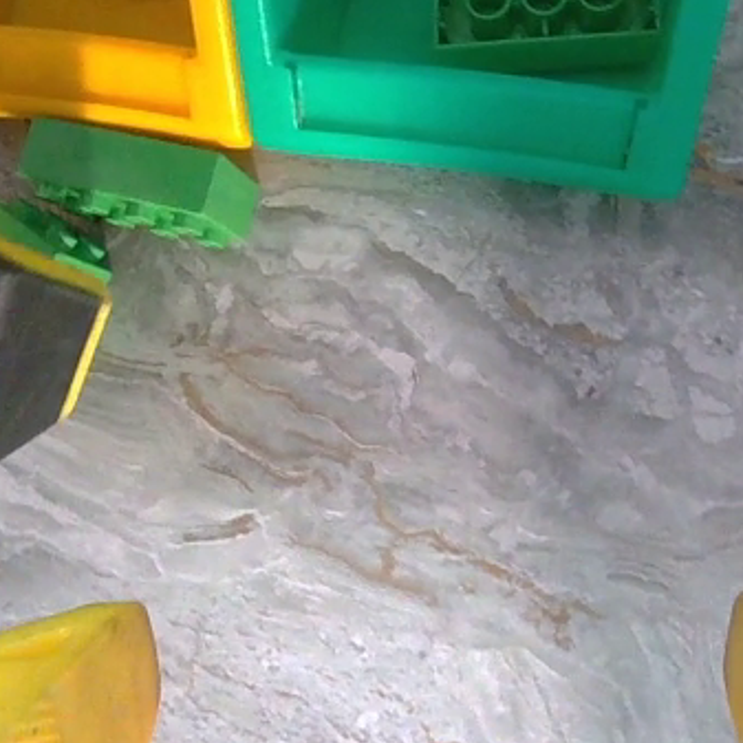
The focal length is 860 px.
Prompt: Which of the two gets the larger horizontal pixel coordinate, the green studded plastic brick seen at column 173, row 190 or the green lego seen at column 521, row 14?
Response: The green lego.

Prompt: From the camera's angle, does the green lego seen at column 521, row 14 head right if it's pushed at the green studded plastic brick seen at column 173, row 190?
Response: No.

